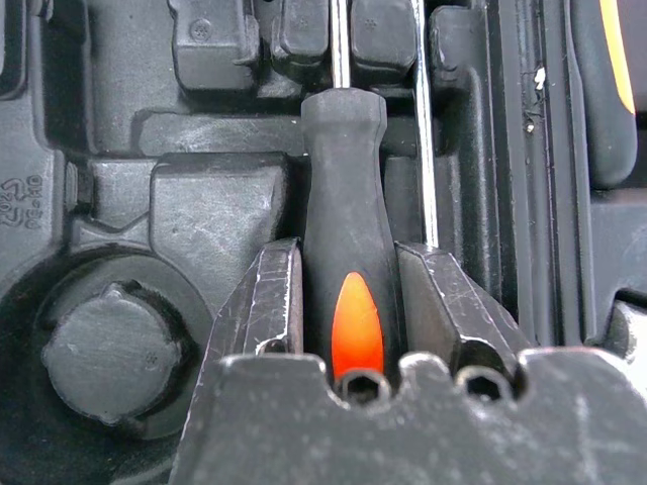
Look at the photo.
the screwdriver at pixel (348, 273) z-depth (centimeters):
8
estimated depth of the spot at (565, 337) (centimeters):
9
direct distance the spot at (227, 35)–the screwdriver at pixel (348, 273) (centimeters):
7
distance from the spot at (198, 245) to the spot at (480, 157) (centimeters):
7
